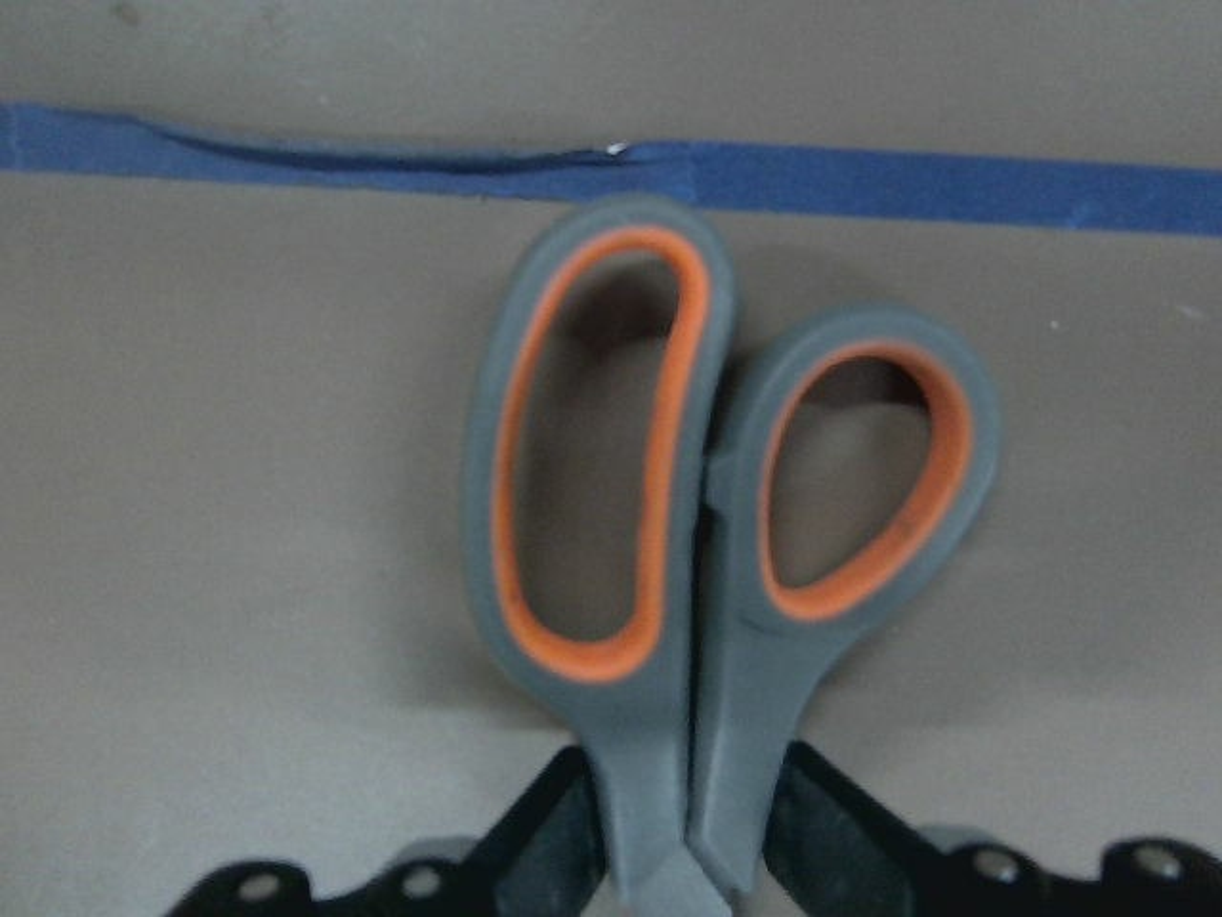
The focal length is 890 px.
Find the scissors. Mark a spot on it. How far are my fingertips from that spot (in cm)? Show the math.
Where the fingertips would meet: at (680, 781), depth ≈ 16.0 cm
Scissors: at (684, 765), depth ≈ 13.2 cm
Ahead = object depth - fingertip depth = 13.2 - 16.0 = -2.8 cm
Right of the fingertips ≈ -0.2 cm
Down from the fingertips ≈ -1.3 cm
Straight-line distance = √(ahead² + right² + down²) = √((-2.8)² + (-0.2)² + (-1.3)²) = 3.1 cm
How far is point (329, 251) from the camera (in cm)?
13.7
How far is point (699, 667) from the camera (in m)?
0.13
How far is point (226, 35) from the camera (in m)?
0.13
